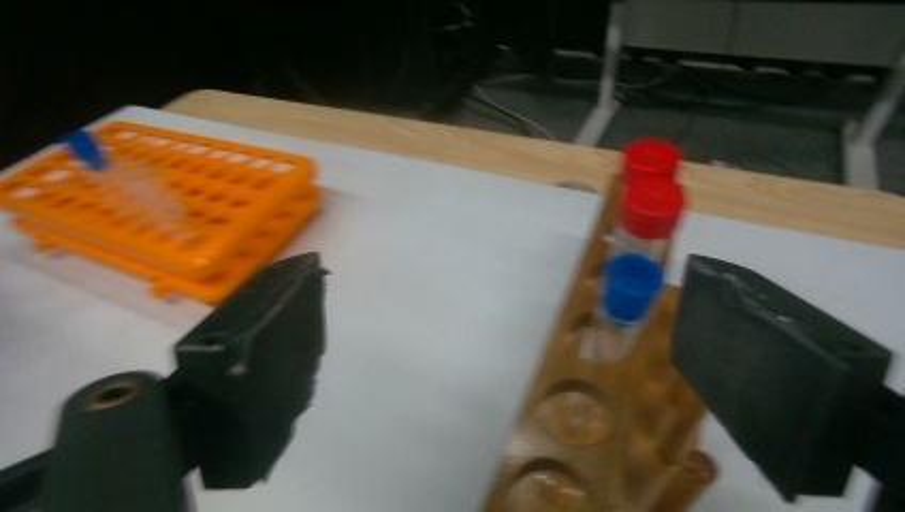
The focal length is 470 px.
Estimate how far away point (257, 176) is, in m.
0.338
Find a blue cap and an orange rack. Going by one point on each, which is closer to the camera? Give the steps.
Blue cap: pixel (632, 278), depth ≈ 13.2 cm
Orange rack: pixel (246, 193), depth ≈ 32.3 cm
Comparison: 13.2 < 32.3
Closer: blue cap
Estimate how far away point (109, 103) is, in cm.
108.8
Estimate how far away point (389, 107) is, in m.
1.626
